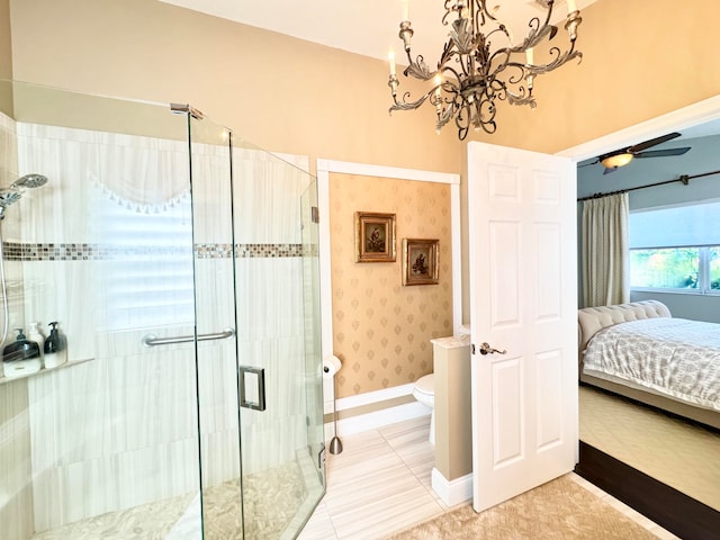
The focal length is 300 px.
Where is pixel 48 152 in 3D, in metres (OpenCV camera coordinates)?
(-1.63, -0.62, 1.56)

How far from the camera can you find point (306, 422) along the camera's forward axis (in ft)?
6.67

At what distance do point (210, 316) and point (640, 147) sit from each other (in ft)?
12.4

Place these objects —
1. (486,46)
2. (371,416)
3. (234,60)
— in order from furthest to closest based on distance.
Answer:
1. (371,416)
2. (234,60)
3. (486,46)

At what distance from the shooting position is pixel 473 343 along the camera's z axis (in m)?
1.65

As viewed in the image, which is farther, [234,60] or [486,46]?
[234,60]

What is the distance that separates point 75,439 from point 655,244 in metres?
7.05

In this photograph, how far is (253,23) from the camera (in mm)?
2133

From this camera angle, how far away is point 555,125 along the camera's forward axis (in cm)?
205

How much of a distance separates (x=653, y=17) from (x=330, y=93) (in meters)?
1.95

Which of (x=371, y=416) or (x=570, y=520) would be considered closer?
(x=570, y=520)

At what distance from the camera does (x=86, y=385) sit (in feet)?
5.38

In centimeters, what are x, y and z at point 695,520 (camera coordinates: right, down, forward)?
(174, 130, 155)

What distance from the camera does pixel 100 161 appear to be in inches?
65.2

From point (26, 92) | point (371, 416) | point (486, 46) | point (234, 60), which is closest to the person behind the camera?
point (486, 46)

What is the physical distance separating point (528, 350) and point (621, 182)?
4.58 metres

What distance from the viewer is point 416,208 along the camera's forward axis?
2.67 metres

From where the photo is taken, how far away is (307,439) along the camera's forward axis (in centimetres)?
201

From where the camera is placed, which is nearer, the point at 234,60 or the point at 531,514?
the point at 531,514

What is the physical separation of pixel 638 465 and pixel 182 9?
168 inches

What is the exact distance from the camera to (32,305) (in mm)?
1530

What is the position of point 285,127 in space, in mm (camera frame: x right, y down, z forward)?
(-562, -1069, 2242)

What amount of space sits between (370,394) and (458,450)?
2.93 ft
